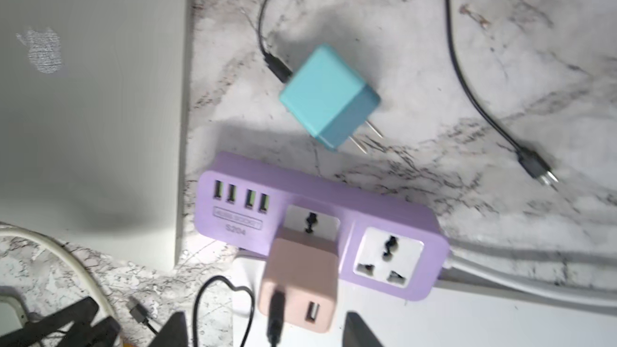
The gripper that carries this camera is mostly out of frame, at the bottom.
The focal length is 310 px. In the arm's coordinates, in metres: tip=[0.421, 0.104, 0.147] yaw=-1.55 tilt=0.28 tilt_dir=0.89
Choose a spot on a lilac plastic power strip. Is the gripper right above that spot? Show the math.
Lilac plastic power strip: pixel (241, 225)
Going straight down, the gripper lands at: (306, 190)
Offset right in the image ≈ -0.042 m
Offset up in the image ≈ -0.025 m
Image right, in the arm's axes = (cos(yaw), sin(yaw)) = (cos(-1.55), sin(-1.55)) = (0.021, -1.000)
Image up, in the arm's axes = (-sin(yaw), cos(yaw)) = (1.000, 0.021)
Move = offset right * image right + offset up * image up = -0.042 * (0.021, -1.000) + (-0.025) * (1.000, 0.021) = (-0.026, 0.041) m
Goal = tip + move = (0.421, 0.104) + (-0.026, 0.041) = (0.395, 0.145) m
Distance to move = sqrt((-0.026)^2 + 0.041^2) = 0.049 m
Lined up (within 0.02 m)? 0.049 >= 0.02, so no
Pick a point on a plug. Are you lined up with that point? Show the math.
Plug: pixel (300, 273)
Going straight down, the gripper lands at: (306, 190)
Offset right in the image ≈ 0.002 m
Offset up in the image ≈ -0.030 m
Image right, in the arm's axes = (cos(yaw), sin(yaw)) = (cos(-1.55), sin(-1.55)) = (0.021, -1.000)
Image up, in the arm's axes = (-sin(yaw), cos(yaw)) = (1.000, 0.021)
Move = offset right * image right + offset up * image up = 0.002 * (0.021, -1.000) + (-0.030) * (1.000, 0.021) = (-0.030, -0.003) m
Goal = tip + move = (0.421, 0.104) + (-0.030, -0.003) = (0.391, 0.101) m
Distance to move = sqrt((-0.030)^2 + (-0.003)^2) = 0.030 m
Lined up (within 0.02 m)? 0.030 >= 0.02, so no
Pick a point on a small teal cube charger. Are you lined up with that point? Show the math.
Small teal cube charger: pixel (329, 96)
Going straight down, the gripper lands at: (306, 190)
Offset right in the image ≈ 0.011 m
Offset up in the image ≈ 0.056 m
Image right, in the arm's axes = (cos(yaw), sin(yaw)) = (cos(-1.55), sin(-1.55)) = (0.021, -1.000)
Image up, in the arm's axes = (-sin(yaw), cos(yaw)) = (1.000, 0.021)
Move = offset right * image right + offset up * image up = 0.011 * (0.021, -1.000) + 0.056 * (1.000, 0.021) = (0.056, -0.010) m
Goal = tip + move = (0.421, 0.104) + (0.056, -0.010) = (0.477, 0.094) m
Distance to move = sqrt(0.056^2 + (-0.010)^2) = 0.057 m
Lined up (within 0.02 m)? 0.057 >= 0.02, so no
